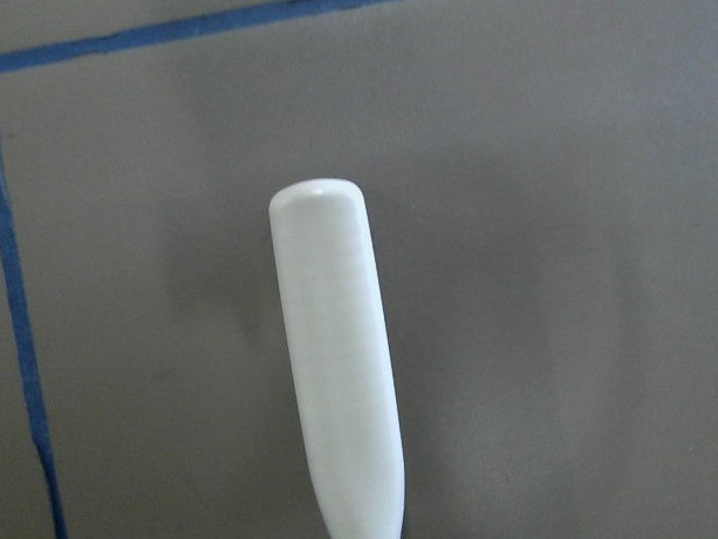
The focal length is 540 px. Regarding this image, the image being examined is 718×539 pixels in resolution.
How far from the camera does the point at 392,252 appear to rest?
0.272 metres

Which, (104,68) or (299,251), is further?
(104,68)

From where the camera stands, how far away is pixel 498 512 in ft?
0.903

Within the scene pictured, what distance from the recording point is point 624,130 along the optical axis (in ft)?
0.869

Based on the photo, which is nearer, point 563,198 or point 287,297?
point 287,297

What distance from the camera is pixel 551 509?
0.899 ft

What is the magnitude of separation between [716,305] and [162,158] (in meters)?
0.287

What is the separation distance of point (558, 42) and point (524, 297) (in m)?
0.126

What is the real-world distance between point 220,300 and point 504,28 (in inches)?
7.72

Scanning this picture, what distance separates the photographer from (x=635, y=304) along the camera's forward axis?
0.268 m

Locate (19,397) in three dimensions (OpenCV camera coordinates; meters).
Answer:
(-0.177, 0.067, 0.284)

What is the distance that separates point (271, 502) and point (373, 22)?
0.815 feet

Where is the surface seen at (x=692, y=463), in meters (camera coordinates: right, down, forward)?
(0.168, 0.098, 0.270)

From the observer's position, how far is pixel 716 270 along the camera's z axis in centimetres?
26.6

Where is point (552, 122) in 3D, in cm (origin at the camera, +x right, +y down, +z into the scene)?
(9.5, -7.3, 26.6)

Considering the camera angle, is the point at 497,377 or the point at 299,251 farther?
the point at 497,377

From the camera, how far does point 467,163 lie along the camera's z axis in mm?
269

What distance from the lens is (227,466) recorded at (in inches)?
11.06

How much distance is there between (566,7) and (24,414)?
34.5 cm

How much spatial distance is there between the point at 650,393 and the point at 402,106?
7.47 inches

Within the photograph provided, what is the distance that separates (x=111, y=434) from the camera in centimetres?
28.3
